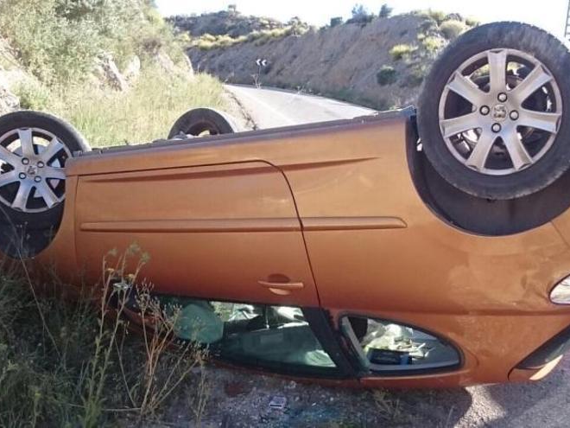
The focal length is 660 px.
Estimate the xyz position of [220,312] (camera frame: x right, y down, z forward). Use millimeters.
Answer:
(-333, 511, 3438)

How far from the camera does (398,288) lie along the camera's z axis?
276 centimetres

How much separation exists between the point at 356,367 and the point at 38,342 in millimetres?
1703

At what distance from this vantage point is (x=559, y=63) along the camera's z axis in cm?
243

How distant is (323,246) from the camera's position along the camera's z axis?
2833mm

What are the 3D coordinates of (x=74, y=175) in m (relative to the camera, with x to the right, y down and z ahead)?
(-1.09, -0.20, 3.47)

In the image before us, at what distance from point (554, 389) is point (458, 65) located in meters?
1.83

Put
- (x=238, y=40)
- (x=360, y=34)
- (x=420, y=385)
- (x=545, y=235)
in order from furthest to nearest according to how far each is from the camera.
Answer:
(x=238, y=40) → (x=360, y=34) → (x=420, y=385) → (x=545, y=235)

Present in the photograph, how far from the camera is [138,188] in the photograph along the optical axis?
327cm

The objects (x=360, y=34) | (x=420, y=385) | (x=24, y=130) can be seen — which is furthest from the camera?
(x=360, y=34)

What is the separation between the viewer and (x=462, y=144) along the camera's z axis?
265cm

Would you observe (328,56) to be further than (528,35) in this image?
Yes

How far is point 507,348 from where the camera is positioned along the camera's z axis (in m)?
2.73

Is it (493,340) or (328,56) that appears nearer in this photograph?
(493,340)

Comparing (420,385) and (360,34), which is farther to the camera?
(360,34)

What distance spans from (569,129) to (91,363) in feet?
8.06

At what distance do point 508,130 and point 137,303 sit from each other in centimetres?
200

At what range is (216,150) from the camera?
306 cm

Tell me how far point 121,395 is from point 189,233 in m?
0.81

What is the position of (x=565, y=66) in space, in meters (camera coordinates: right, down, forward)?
(1.05, -0.55, 2.42)

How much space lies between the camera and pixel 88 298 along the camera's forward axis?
3.50 meters

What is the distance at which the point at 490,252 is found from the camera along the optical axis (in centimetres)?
255

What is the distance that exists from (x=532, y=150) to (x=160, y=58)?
19.4 m
